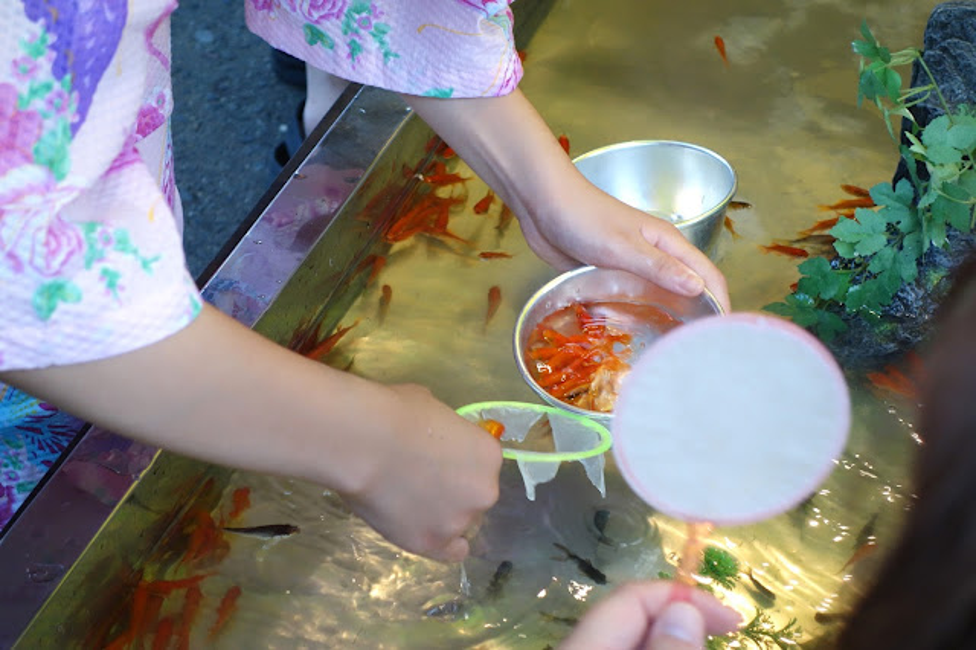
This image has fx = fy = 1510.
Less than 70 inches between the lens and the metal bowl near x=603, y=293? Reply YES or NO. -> YES.
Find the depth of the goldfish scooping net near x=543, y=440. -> 40.5 inches.
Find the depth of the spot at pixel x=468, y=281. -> 45.0 inches.
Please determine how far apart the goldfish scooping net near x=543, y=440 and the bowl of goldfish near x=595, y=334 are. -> 3.2 inches.
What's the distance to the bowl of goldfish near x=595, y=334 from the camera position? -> 40.8 inches.
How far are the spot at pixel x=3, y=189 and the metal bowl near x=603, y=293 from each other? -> 18.3 inches.
